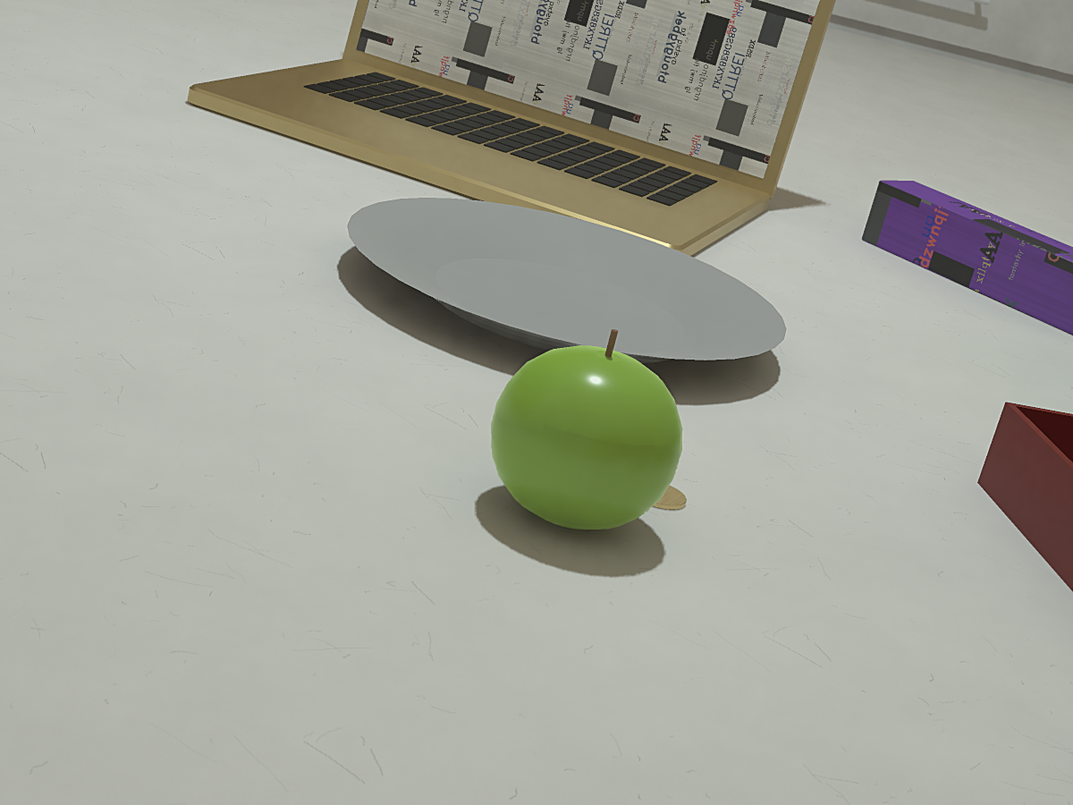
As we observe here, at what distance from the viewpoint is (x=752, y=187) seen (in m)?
1.281

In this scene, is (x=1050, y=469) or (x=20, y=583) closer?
(x=20, y=583)

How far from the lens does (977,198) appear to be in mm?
1512

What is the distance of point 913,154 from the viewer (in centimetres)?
163.3

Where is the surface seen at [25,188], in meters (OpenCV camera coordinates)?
(-0.254, -0.106, 0.929)

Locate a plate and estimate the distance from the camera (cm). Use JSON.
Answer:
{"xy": [565, 280], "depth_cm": 99.0}

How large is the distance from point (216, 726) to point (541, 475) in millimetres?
189

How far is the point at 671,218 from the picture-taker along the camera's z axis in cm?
114.3

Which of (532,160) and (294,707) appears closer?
(294,707)

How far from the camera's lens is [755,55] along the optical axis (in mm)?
1270

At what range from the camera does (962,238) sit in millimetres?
1210

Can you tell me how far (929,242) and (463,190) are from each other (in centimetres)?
32.2

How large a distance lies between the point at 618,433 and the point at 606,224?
1.463 ft

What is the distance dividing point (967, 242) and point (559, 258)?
1.076ft

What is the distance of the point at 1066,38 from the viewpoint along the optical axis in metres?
2.329

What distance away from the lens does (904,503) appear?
2.650 feet

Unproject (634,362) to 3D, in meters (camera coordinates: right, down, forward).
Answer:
(0.036, -0.015, 0.688)

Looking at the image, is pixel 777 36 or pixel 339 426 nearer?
pixel 339 426
